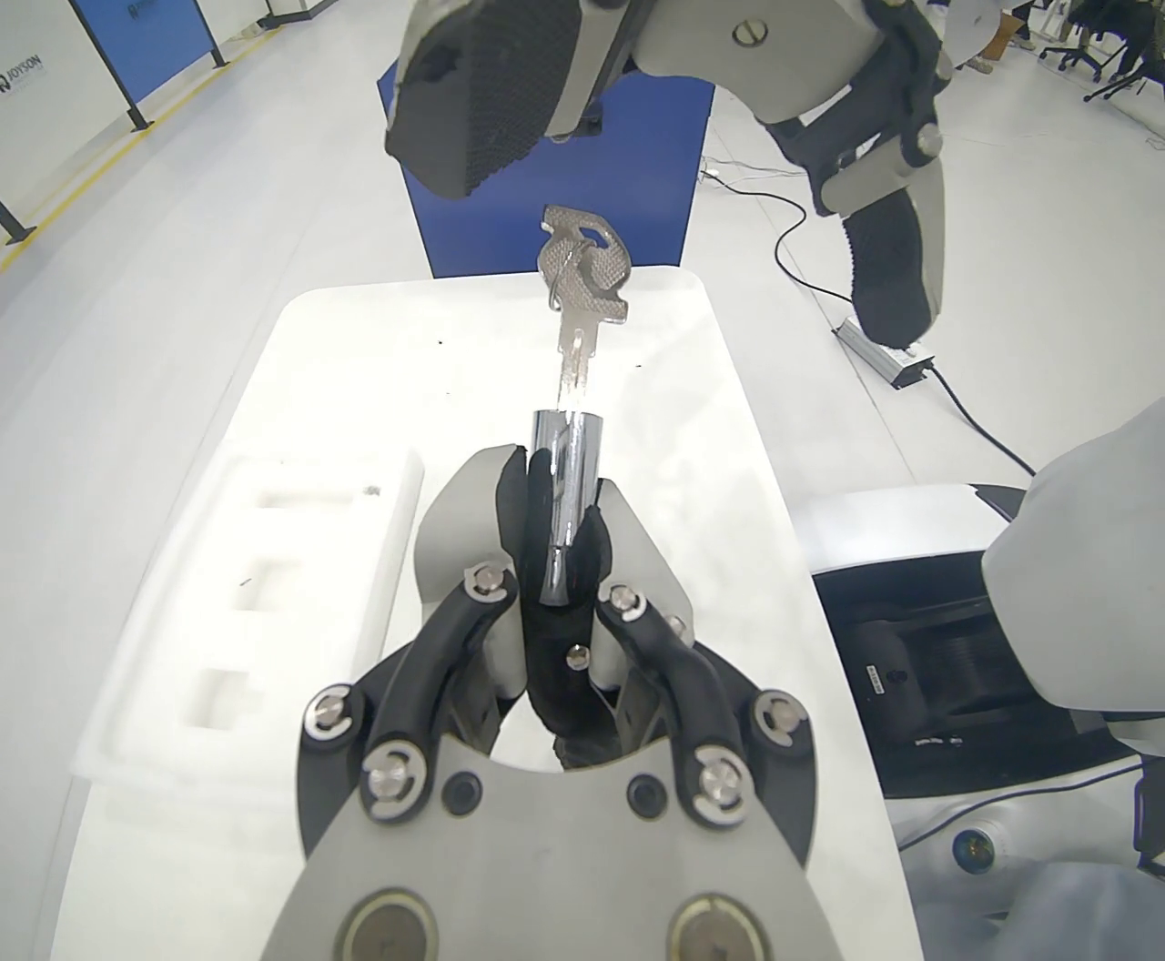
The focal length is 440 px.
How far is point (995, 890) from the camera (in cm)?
41.1
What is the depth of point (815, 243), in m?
1.71
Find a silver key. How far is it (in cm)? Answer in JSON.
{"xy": [584, 275], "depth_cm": 11.5}
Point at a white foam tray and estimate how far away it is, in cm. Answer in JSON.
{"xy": [265, 601], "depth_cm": 35.6}
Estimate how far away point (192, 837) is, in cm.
28.9
